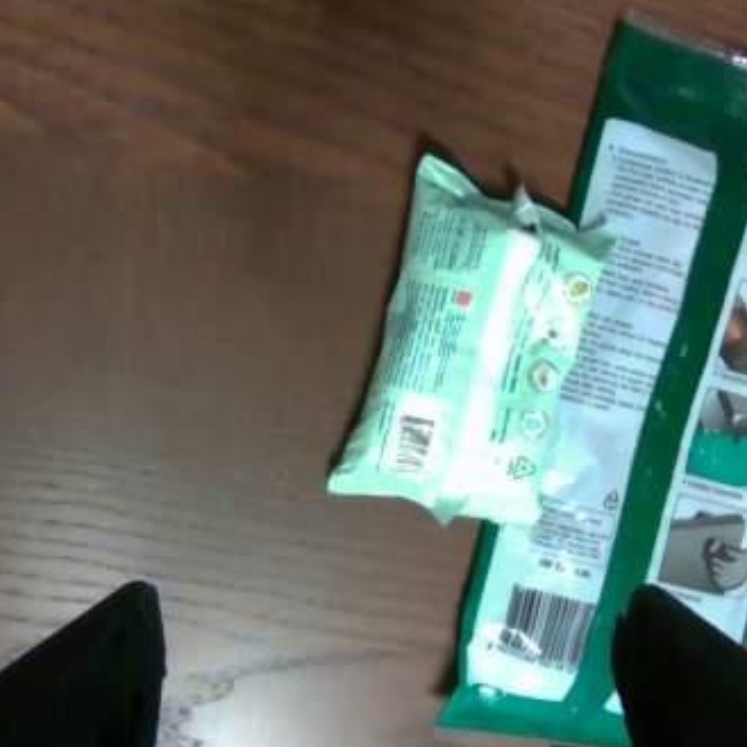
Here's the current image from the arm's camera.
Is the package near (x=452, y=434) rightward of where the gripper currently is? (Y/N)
Y
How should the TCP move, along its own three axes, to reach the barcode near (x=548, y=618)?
6.7 cm to the right / 15.5 cm down / 15.7 cm forward
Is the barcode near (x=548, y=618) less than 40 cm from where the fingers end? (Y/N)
Y
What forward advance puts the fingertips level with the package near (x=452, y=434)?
about 16.9 cm
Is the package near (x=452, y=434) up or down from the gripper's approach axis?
down
